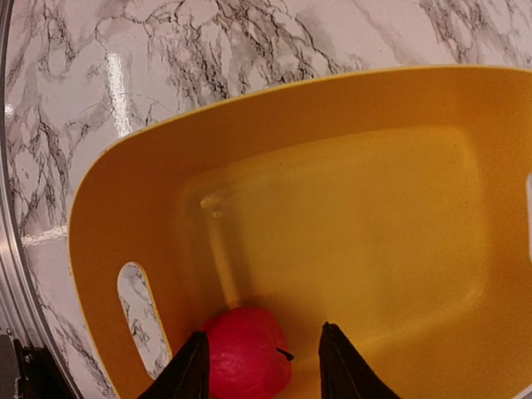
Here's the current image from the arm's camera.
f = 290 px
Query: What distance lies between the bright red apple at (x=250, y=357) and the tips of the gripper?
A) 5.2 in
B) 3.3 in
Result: B)
